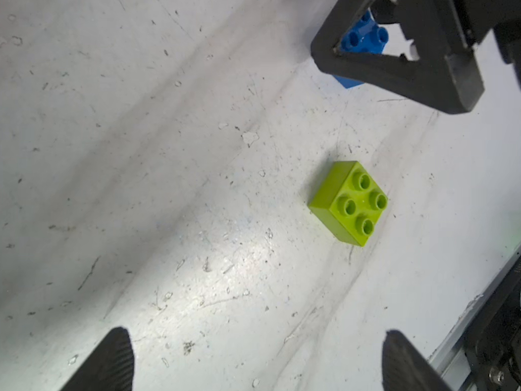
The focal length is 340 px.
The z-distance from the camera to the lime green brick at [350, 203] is 17.8 cm.
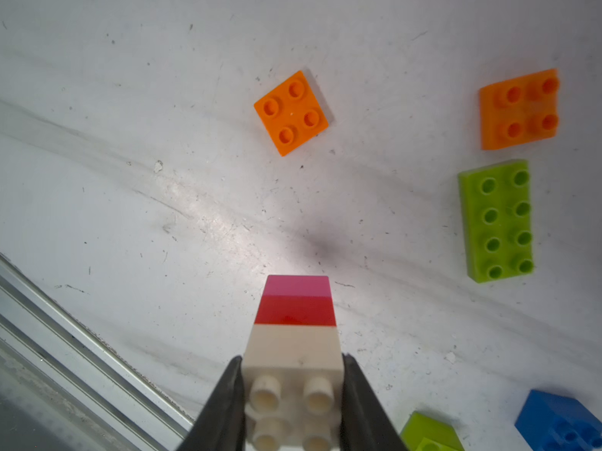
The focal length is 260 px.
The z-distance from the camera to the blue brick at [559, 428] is 16.3 cm.
